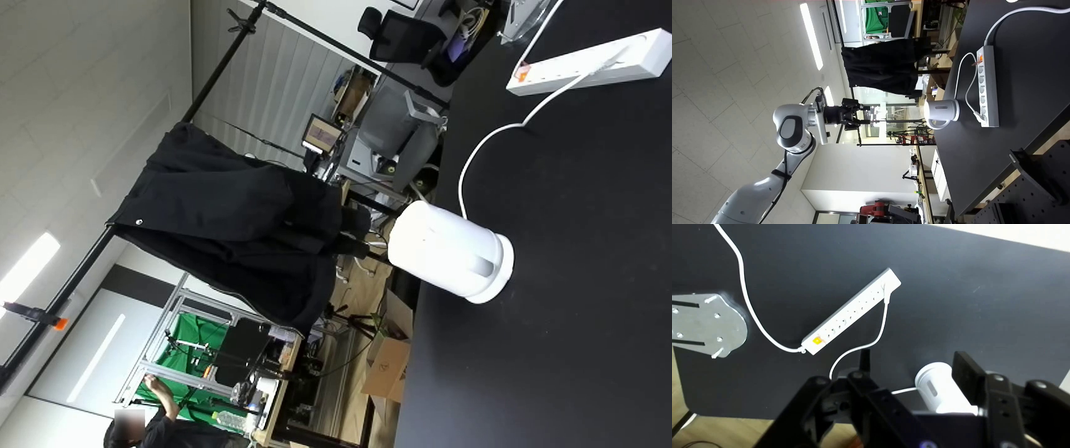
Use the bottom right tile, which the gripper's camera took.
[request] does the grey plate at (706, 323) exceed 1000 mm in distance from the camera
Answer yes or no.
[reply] No
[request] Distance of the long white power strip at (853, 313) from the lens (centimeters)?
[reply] Approximately 64.3 cm.
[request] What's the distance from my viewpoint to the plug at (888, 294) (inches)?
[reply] I'd estimate 24.4 in.
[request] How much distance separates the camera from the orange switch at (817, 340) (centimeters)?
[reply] The camera is 65.6 cm from the orange switch at (817, 340).
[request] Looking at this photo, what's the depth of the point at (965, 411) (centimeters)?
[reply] Roughly 61.4 cm from the viewpoint.
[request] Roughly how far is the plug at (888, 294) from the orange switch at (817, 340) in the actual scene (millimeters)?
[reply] Straight line: 240 mm.
